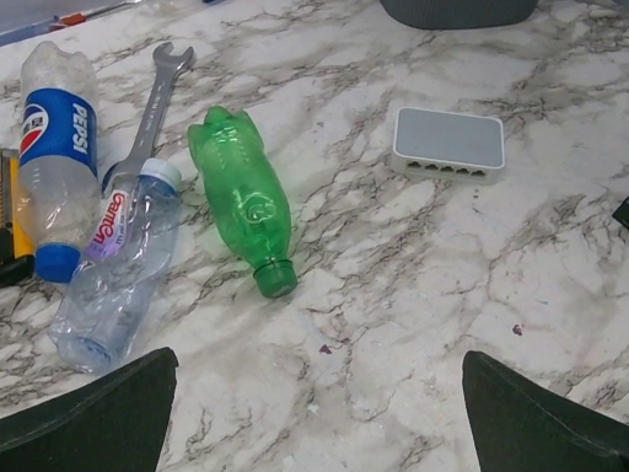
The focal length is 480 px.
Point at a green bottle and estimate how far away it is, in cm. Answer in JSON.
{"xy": [247, 202], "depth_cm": 36.7}
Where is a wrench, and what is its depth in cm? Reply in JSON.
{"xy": [168, 64], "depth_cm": 51.1}
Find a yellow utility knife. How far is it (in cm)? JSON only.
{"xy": [10, 258], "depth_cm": 37.3}
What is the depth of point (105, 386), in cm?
11.1
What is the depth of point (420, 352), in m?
0.368
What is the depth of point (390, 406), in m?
0.346
